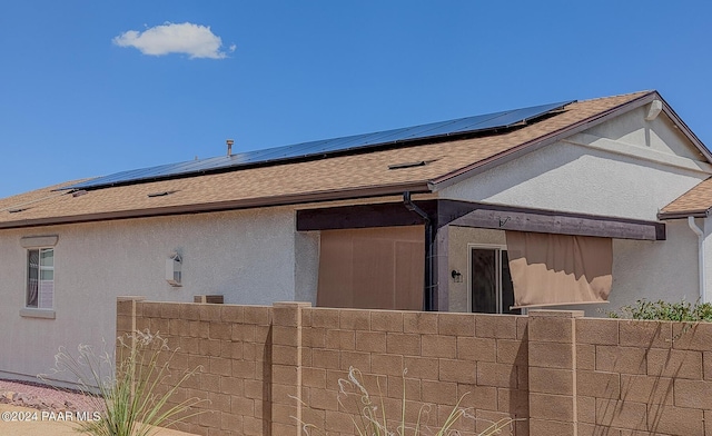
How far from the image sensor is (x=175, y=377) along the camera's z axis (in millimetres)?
10008

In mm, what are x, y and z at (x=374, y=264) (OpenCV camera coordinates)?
(258, 648, 11023)

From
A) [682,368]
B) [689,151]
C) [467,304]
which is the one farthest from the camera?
[689,151]

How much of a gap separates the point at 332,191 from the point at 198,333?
7.99 feet

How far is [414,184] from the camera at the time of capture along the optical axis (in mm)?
9102

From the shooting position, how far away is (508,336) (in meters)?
7.00

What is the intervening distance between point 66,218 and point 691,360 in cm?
1132

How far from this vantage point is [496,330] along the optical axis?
708 centimetres

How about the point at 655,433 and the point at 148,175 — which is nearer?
the point at 655,433

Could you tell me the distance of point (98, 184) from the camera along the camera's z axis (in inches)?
704

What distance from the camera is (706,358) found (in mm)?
5906

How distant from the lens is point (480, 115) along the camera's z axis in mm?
14641

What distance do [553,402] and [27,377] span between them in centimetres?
1214

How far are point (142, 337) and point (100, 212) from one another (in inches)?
151

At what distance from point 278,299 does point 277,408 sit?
2.54 m

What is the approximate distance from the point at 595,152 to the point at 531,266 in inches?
106

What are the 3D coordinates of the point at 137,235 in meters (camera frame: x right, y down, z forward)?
(-3.74, 0.30, 13.45)

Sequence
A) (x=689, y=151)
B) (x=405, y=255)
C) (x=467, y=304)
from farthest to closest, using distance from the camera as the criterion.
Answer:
(x=689, y=151) > (x=467, y=304) > (x=405, y=255)

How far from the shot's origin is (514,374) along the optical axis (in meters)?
6.96

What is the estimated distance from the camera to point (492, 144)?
11156mm

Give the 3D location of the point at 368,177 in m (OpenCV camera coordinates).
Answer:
(0.17, -0.55, 10.56)

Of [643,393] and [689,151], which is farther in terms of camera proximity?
[689,151]

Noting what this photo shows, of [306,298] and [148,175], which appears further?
[148,175]
